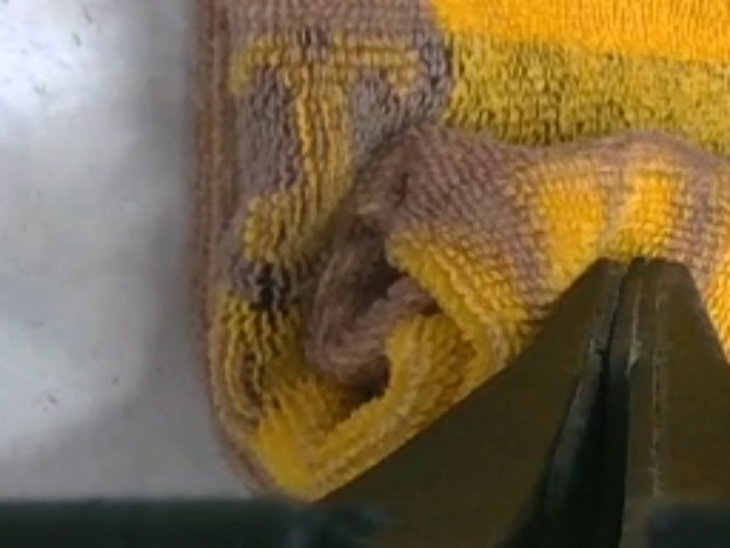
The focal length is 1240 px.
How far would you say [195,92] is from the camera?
0.149 m

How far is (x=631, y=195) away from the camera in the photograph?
14.6 centimetres

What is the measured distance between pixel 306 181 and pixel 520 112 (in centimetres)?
3.3

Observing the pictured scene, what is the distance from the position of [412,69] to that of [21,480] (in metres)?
0.062

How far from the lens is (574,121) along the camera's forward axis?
165mm

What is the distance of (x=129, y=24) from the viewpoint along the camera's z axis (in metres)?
0.147

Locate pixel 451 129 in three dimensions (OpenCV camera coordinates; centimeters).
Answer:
(1.0, -1.7, 14.5)

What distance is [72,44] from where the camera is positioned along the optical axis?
0.144m

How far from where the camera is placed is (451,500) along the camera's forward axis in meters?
0.081

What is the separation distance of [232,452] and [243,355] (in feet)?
0.050

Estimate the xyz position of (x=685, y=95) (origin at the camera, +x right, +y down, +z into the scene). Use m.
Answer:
(0.046, -0.026, 0.175)

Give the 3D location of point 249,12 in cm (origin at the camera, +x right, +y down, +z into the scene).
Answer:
(-1.2, -2.9, 14.4)

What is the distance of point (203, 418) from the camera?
159 mm

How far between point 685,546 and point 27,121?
121 millimetres

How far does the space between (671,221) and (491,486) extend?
0.075 meters

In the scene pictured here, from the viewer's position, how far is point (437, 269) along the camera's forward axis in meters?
0.134

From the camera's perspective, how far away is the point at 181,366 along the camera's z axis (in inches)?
6.15

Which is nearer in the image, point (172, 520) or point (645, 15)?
point (172, 520)
